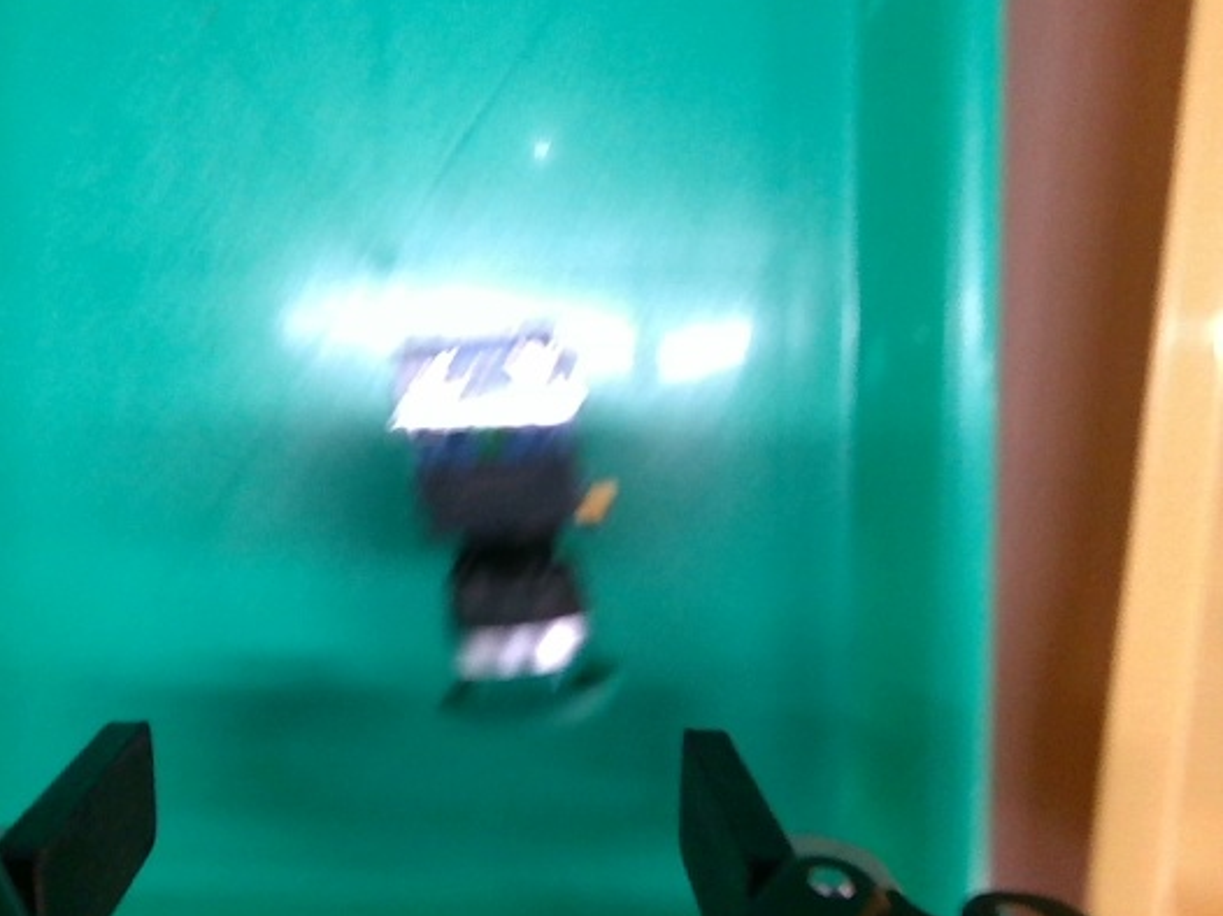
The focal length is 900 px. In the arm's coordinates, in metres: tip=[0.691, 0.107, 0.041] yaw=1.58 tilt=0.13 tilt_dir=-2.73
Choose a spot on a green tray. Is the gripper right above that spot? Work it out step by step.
Green tray: at (145, 142)
Going straight down, the gripper lands at: (445, 685)
Offset right in the picture ≈ -0.067 m
Offset up in the picture ≈ 0.127 m
Picture right, in the arm's axes = (cos(yaw), sin(yaw)) = (cos(1.58), sin(1.58)) = (-0.009, 1.000)
Picture up, in the arm's axes = (-sin(yaw), cos(yaw)) = (-1.000, -0.009)
Move = offset right × picture right + offset up × picture up = -0.067 × (-0.009, 1.000) + 0.127 × (-1.000, -0.009) = (-0.126, -0.068) m
Target = tip + move = (0.691, 0.107) + (-0.126, -0.068) = (0.565, 0.039) m
Length of the move = √((-0.126)² + (-0.068)²) = 0.143 m
Lined up (within 0.02 m)? 0.143 ≥ 0.02, so no
